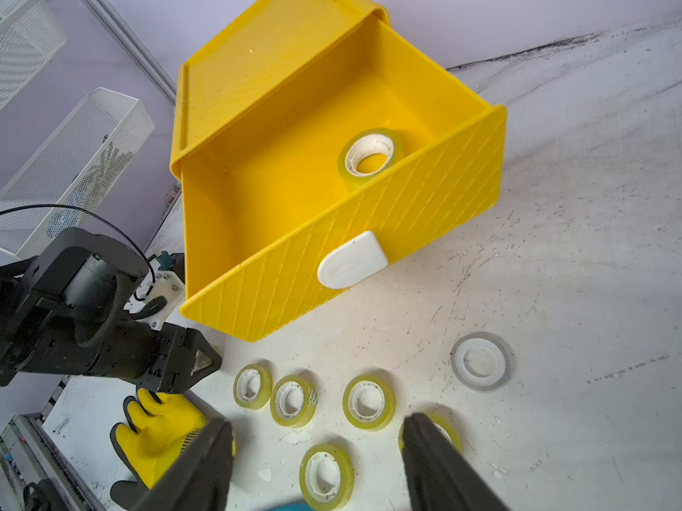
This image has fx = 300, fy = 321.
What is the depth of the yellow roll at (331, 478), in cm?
28.3
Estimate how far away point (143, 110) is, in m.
0.572
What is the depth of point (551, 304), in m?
0.268
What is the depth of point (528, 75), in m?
0.400
